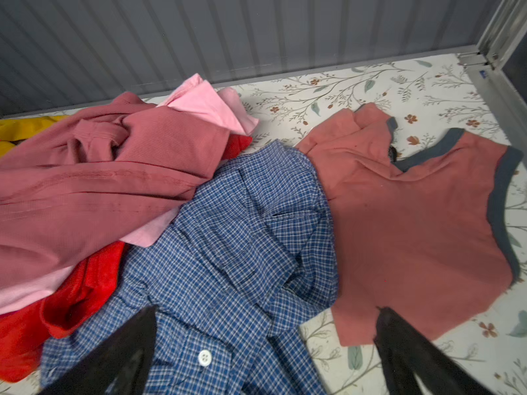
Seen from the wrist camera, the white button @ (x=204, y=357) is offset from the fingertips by 5.6 cm to the left.
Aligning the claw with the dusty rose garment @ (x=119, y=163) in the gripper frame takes 15.5 cm to the left and 0.7 cm up.
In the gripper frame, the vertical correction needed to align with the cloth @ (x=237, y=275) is 9.0 cm down.
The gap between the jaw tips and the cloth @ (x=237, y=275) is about 14.6 cm.
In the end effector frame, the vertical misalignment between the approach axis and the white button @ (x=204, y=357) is 13.2 cm down.
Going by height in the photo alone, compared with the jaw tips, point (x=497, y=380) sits lower.
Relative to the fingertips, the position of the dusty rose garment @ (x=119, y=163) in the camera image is higher.
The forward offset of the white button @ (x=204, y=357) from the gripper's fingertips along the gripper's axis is 5.7 cm.
